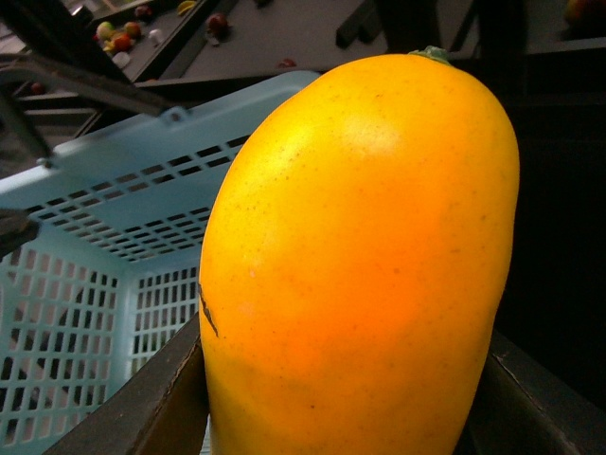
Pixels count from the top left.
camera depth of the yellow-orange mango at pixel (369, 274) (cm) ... 6
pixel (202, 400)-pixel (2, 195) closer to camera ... pixel (202, 400)
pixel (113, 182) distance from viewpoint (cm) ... 34
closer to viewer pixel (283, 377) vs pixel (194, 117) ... pixel (283, 377)
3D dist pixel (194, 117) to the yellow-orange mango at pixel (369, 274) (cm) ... 27
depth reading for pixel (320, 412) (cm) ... 6
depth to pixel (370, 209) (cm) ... 6
